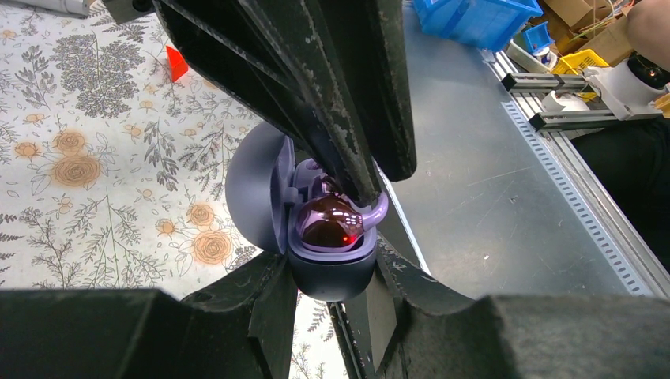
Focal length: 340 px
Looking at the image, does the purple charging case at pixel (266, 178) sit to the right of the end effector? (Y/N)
N
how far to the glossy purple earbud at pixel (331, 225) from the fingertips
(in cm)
about 5.2 centimetres
